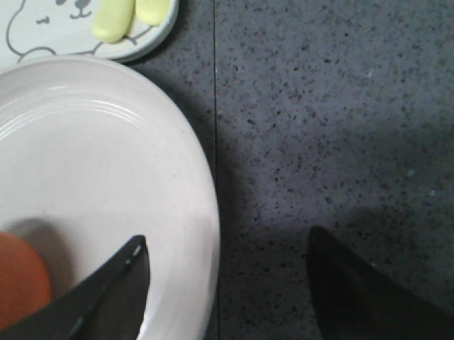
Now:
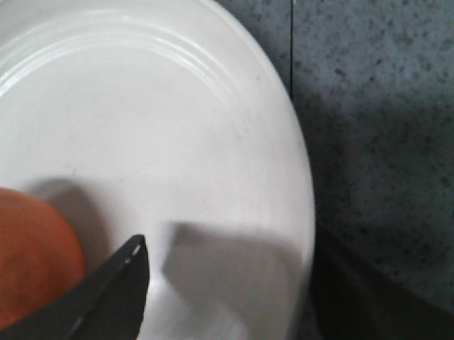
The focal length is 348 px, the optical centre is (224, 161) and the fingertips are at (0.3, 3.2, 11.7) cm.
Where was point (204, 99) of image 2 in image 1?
[148, 147]
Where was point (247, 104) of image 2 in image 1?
[178, 150]
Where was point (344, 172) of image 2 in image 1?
[256, 197]
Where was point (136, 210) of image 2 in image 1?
[94, 240]
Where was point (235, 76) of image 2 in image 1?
[168, 130]
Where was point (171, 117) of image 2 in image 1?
[122, 163]
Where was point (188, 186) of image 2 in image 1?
[136, 217]
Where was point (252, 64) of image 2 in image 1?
[176, 122]
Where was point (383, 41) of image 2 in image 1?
[281, 97]
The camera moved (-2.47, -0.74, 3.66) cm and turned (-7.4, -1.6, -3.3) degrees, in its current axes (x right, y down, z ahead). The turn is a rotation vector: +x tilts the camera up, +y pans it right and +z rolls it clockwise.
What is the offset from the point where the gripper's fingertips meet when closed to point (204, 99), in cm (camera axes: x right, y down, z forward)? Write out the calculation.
In image 1: (148, 147)
Lens distortion: small
Without the rotation = (148, 147) rotated by (7.4, 1.6, 3.3) degrees = (159, 98)
Parallax in x = 159 - 204 = -45 px
Pixels from centre = 159 - 224 = -65 px
Depth = (focal length · move right - pixels from centre · move ahead) / parallax = (348 · (-2.47) - (-65) · 3.66) / (-45) = (-859.56 - (-237.9)) / (-45) = -621.66 / (-45) = 13.8 cm
Right of the camera = (x - centre x) · depth / focal length = (204 - 224) · 13.8 / 348 = -0.8 cm
Down from the camera = (y - centre y) · depth / focal length = (99 - 161) · 13.8 / 348 = -2.5 cm
Offset = (right, down, depth) - fingertips = (-0.8, -2.5, 13.8) - (0.3, 3.2, 11.7) = (-1.1, -5.7, 2.1) cm
Between the fingers? no
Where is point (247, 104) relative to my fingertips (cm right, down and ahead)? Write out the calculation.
In image 1: (178, 150)
Lens distortion: small
Without the rotation = (178, 150) rotated by (7.4, 1.6, 3.3) degrees = (189, 102)
Parallax in x = 189 - 247 = -58 px
Pixels from centre = 189 - 224 = -35 px
Depth = (focal length · move right - pixels from centre · move ahead) / parallax = (348 · (-2.47) - (-35) · 3.66) / (-58) = (-859.56 - (-128.1)) / (-58) = -731.46 / (-58) = 12.6 cm
Right of the camera = (x - centre x) · depth / focal length = (247 - 224) · 12.6 / 348 = 0.8 cm
Down from the camera = (y - centre y) · depth / focal length = (104 - 161) · 12.6 / 348 = -2.1 cm
Offset = (right, down, depth) - fingertips = (0.8, -2.1, 12.6) - (0.3, 3.2, 11.7) = (0.5, -5.3, 0.9) cm
Between the fingers? no
